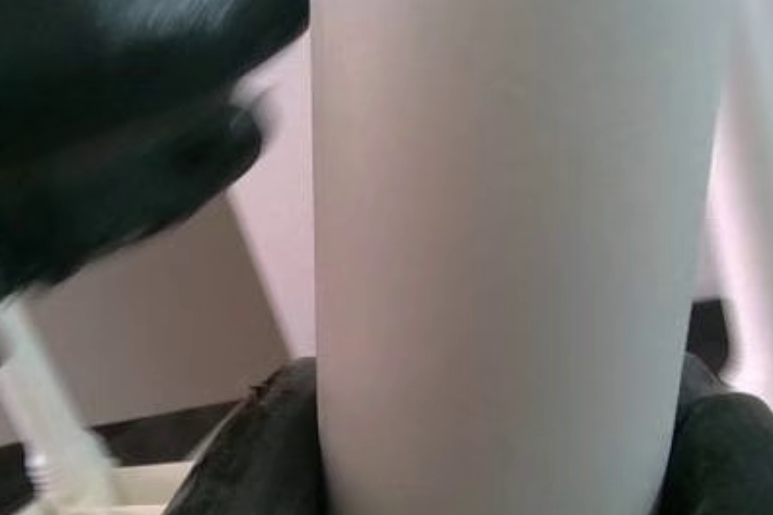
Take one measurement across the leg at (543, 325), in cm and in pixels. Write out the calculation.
True size ≈ 3.2 cm
Edge pixels: (319, 325), (686, 325)
Size in pixels = 686 - 319 = 367 px
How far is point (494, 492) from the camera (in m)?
0.06
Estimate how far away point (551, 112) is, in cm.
5.7
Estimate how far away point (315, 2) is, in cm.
6.6
